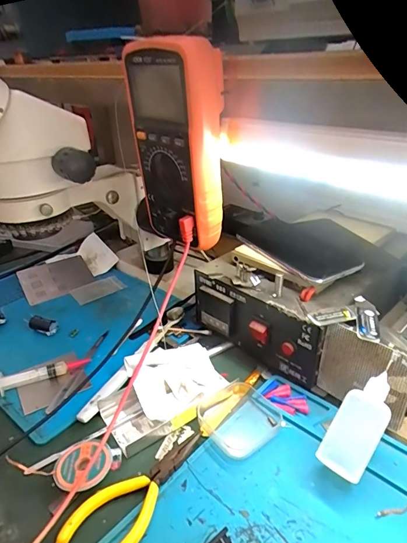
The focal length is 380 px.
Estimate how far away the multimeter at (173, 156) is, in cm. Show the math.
Edges: (173, 35), (173, 239)
Actual size: about 18.6 cm
Size in pixels = 239 - 35 = 204 px
Depth = focal length * actual size / size in pixels = 380 * 18.6 / 204 = 34.6 cm
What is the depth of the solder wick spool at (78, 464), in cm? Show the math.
Edges: (54, 467), (111, 467)
Actual size: about 4.7 cm
Size in pixels = 111 - 54 = 57 px
Depth = focal length * actual size / size in pixels = 380 * 4.7 / 57 = 31.3 cm
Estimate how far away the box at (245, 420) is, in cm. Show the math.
Edges: (202, 398), (259, 449)
Actual size: about 7.0 cm
Size in pixels = sqrt((259 - 202)^2 + (449 - 398)^2) = 76 px
Depth = focal length * actual size / size in pixels = 380 * 7.0 / 76 = 35.0 cm
